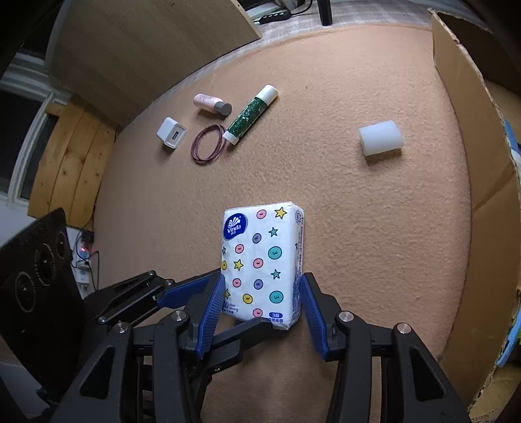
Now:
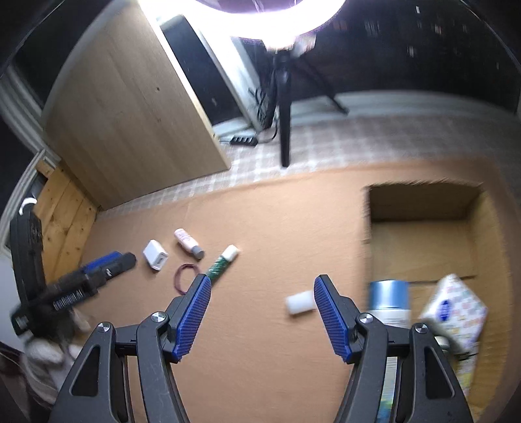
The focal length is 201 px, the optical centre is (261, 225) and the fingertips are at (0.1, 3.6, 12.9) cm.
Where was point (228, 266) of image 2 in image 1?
[264, 112]
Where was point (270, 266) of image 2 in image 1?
[325, 101]
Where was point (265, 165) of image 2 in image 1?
[303, 26]
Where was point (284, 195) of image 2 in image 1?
[330, 42]
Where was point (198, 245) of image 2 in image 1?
[222, 101]
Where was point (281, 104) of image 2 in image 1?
out of view
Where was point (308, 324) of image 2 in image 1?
[394, 174]
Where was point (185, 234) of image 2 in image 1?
[206, 96]
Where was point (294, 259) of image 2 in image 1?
[358, 91]
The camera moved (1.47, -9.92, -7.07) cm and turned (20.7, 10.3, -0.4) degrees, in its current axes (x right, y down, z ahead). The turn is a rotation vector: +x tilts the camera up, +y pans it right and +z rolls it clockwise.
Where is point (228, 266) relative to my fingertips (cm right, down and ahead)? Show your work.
In image 1: (264, 112)
Lens distortion: too large to triangulate
Depth by eye ≈ 27.1 cm
Right of the camera ≈ -4.5 cm
Down from the camera ≈ 5.8 cm
Offset = (right, down, depth) - fingertips = (-4.5, 5.8, 27.1) - (0.1, 3.6, 12.9) = (-4.6, 2.2, 14.2) cm
Is that point where the fingertips would close? no
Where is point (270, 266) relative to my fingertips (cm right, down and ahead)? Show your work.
In image 1: (325, 101)
Lens distortion: too large to triangulate
Depth by eye ≈ 24.7 cm
Right of the camera ≈ 1.2 cm
Down from the camera ≈ 5.2 cm
Offset = (right, down, depth) - fingertips = (1.2, 5.2, 24.7) - (0.1, 3.6, 12.9) = (1.1, 1.6, 11.8) cm
Is that point where the fingertips would close? no
